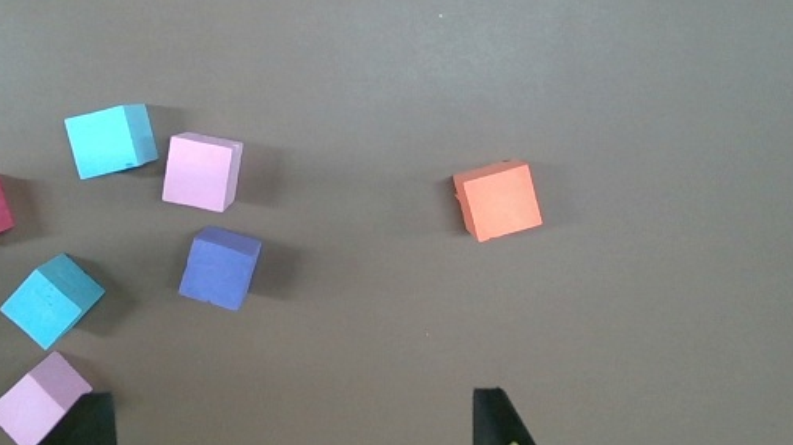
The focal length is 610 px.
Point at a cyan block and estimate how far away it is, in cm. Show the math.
Position in the image: (110, 140)
Edges: (71, 151), (151, 130)
Apparent size = sqrt((151 - 71)**2 + (151 - 130)**2) = 83 px
Physical size ~ 7.8 cm
Distance from the camera = focal length * physical size / apparent size = 610 * 7.8 / 83 = 57.3 cm
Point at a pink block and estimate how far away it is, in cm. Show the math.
Position in the image: (202, 173)
Edges: (195, 207), (208, 137)
Apparent size = sqrt((208 - 195)**2 + (207 - 137)**2) = 71 px
Physical size ~ 6.7 cm
Distance from the camera = focal length * physical size / apparent size = 610 * 6.7 / 71 = 57.6 cm
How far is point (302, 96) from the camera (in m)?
0.615
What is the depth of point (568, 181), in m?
0.615
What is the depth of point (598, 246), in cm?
62.2
